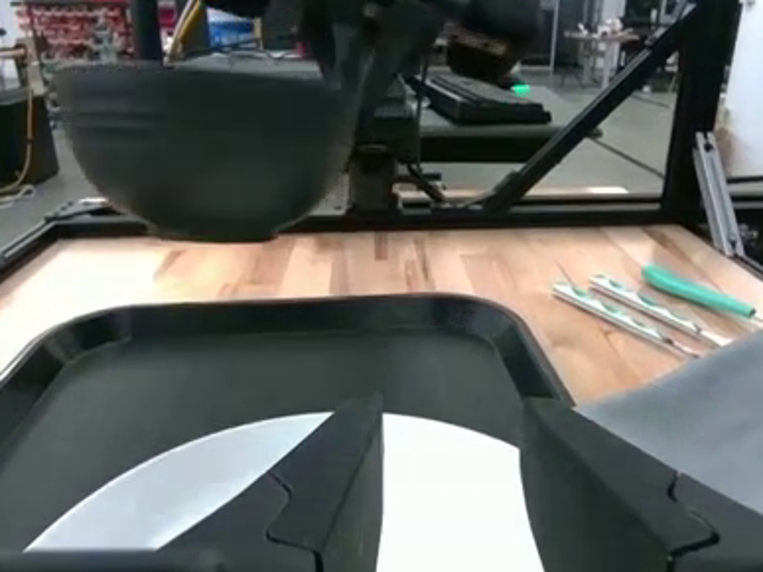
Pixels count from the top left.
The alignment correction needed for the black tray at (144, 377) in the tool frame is 19 cm to the left and 15 cm down.
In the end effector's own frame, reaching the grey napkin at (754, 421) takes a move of 20 cm to the right, 13 cm down and 23 cm forward.
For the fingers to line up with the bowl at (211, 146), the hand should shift 9 cm to the left.
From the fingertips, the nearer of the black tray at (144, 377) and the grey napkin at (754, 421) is the grey napkin.
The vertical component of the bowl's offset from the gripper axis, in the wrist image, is 3 cm up.
